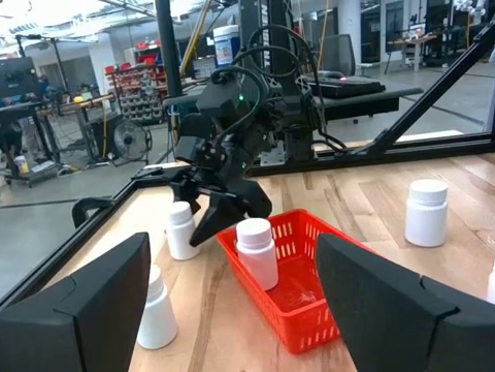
How far do I shift left or right to line up with the bottle at 257,253?
A) right by 4 cm
B) left by 4 cm
Answer:
A)
Sideways, where's the cap at 429,190 compared to the fingertips?
A) right by 23 cm
B) left by 23 cm
Answer:
A)
How far does the camera sit from the basket at 296,296?
A) 34 cm
B) 20 cm
C) 57 cm
Answer:
A)
In the wrist camera's image, what's the vertical gap between the basket at 296,296 and the gripper's pointing direction?
A) up by 16 cm
B) down by 16 cm
Answer:
B)
The basket at 296,296 right of the gripper?
A) Yes
B) No
Answer:
A)
How deep is the bottle at 257,253 relative to the fingertips, in the gripper's pointing direction?
A) 13 cm
B) 20 cm
C) 8 cm
D) 5 cm
Answer:
B)
